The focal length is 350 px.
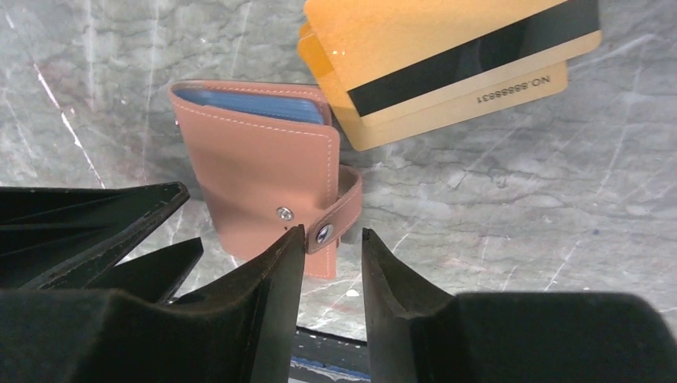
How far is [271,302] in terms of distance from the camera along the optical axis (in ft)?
0.290

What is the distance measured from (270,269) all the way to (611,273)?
0.190 metres

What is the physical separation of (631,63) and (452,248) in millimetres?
118

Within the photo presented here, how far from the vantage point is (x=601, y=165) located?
145mm

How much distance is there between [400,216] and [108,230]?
137 millimetres

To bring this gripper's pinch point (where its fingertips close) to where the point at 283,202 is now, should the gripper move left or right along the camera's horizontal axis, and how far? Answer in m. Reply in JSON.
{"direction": "left", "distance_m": 0.024}

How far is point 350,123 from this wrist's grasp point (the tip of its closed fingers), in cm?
4.8

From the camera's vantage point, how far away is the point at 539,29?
0.111 meters

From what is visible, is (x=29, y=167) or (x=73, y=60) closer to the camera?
(x=73, y=60)

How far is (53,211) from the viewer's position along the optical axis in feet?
0.482

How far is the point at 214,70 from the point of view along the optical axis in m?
0.152

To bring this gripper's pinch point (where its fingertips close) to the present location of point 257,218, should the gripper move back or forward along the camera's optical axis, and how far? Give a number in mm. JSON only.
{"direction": "forward", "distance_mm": 31}

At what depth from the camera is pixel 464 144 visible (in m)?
0.152

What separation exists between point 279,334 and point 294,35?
0.108 meters

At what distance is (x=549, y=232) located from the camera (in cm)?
17.6

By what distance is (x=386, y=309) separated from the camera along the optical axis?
6.5 centimetres

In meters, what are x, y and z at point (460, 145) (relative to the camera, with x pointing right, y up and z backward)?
(0.051, 0.020, -0.153)

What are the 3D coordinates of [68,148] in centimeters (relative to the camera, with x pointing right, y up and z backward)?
(-16.7, 2.5, -20.7)

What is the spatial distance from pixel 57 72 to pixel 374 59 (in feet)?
0.524

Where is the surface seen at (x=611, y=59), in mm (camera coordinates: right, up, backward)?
(92, 45, -118)

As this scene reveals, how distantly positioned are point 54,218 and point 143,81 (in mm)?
72

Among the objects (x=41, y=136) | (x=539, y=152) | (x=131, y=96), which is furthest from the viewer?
(x=41, y=136)

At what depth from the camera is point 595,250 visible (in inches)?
7.00

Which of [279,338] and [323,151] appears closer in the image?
[279,338]

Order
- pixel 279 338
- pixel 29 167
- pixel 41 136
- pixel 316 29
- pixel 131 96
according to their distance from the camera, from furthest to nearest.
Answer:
pixel 29 167 → pixel 41 136 → pixel 131 96 → pixel 316 29 → pixel 279 338

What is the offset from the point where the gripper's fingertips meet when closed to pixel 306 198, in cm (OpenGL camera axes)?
(-1.1, 1.5, -0.8)
